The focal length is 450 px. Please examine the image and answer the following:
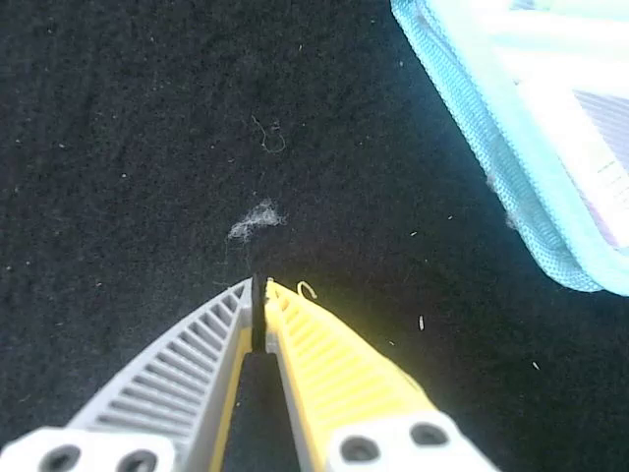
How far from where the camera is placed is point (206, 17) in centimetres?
19.1

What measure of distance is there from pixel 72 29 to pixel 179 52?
0.152 ft

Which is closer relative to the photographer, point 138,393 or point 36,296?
point 138,393

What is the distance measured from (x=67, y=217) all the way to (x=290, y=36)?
118 mm

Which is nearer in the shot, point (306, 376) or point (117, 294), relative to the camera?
point (306, 376)

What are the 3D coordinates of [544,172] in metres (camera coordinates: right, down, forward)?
(0.081, -0.019, 0.151)

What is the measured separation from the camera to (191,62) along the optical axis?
0.19 meters

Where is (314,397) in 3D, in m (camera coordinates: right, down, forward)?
(0.002, 0.035, 0.095)

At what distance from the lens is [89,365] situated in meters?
0.17

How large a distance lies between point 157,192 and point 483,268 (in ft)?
0.45

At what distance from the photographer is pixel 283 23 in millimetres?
192

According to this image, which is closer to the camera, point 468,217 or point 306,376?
point 306,376

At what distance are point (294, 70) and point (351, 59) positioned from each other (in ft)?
0.08

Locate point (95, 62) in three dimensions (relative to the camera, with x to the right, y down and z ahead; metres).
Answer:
(-0.086, -0.070, 0.187)

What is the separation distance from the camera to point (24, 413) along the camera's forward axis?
165 millimetres

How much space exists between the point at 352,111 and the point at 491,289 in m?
0.09

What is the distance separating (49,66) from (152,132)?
51mm

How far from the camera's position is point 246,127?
0.612ft

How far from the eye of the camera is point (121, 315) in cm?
17.4

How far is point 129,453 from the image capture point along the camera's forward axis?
0.07 m

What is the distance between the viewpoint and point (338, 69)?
0.625ft
